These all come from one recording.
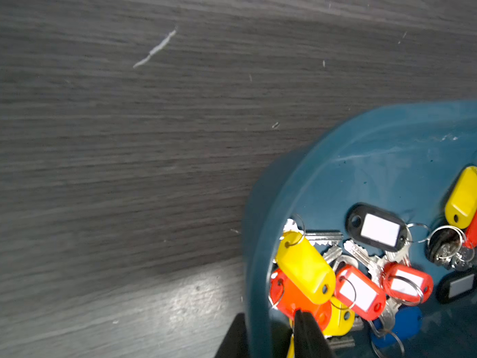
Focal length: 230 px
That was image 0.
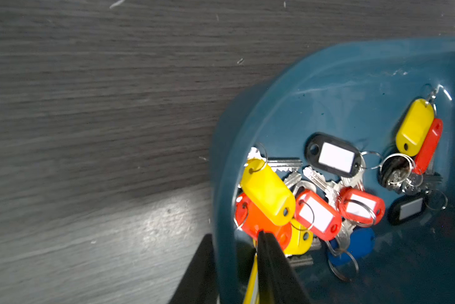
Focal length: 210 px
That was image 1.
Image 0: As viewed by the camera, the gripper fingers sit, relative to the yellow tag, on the left.
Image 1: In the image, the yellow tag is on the right.
